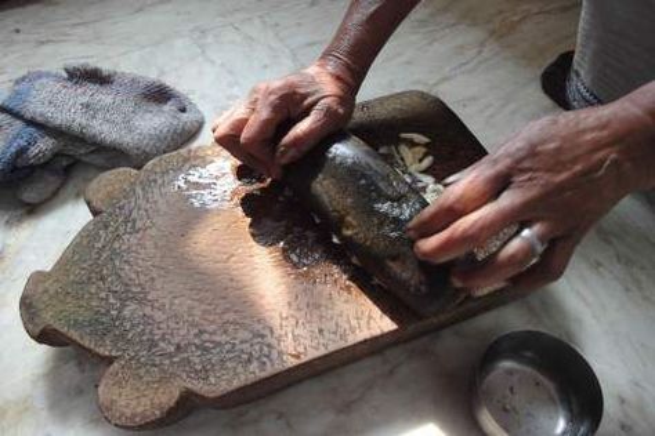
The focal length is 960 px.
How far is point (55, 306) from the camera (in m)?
0.633
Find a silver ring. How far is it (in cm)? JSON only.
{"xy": [534, 244], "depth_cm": 57.7}
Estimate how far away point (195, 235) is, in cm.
67.0
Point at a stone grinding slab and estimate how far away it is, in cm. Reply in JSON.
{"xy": [228, 278], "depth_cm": 64.7}
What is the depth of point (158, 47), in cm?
90.1
